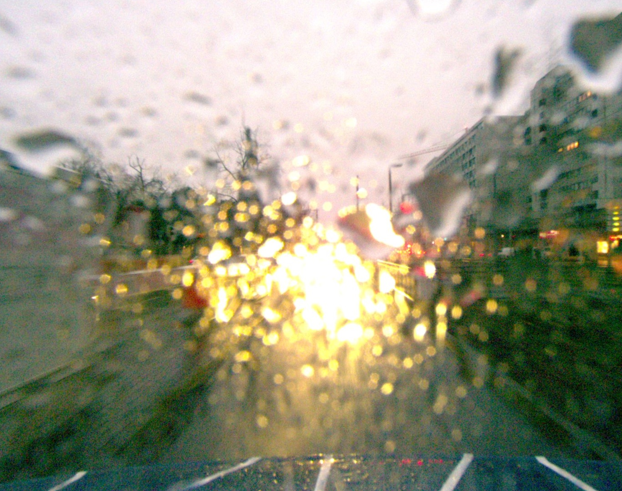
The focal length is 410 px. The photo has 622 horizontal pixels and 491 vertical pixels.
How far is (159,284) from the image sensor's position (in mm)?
6339

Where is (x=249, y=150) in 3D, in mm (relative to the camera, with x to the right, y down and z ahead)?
(-1848, -2845, 12513)

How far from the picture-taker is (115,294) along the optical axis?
16.7ft

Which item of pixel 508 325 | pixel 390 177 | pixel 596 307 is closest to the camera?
pixel 508 325

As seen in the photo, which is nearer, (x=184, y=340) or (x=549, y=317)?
(x=184, y=340)

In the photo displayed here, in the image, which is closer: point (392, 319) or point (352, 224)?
point (392, 319)

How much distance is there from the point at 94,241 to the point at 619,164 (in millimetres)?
78658

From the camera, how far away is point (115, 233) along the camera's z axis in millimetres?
5486

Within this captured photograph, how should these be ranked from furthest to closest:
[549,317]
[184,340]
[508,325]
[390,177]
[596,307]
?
[390,177]
[596,307]
[549,317]
[508,325]
[184,340]

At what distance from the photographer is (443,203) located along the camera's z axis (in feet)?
250

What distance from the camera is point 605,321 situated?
29.5 ft

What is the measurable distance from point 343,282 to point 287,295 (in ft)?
47.4

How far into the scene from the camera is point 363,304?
12.2m

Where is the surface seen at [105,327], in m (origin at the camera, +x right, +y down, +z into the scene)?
(-2.49, 1.00, 5.14)

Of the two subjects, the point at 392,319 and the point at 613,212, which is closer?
the point at 392,319

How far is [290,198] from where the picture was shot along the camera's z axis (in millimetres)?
77116

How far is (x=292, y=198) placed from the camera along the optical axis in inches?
3037

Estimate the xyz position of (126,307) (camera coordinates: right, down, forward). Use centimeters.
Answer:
(-239, 80, 547)

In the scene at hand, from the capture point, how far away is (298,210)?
253 ft

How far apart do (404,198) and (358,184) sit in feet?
62.5

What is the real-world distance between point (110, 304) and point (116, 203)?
122 cm

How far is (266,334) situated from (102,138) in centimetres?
457

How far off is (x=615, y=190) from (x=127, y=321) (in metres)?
77.8
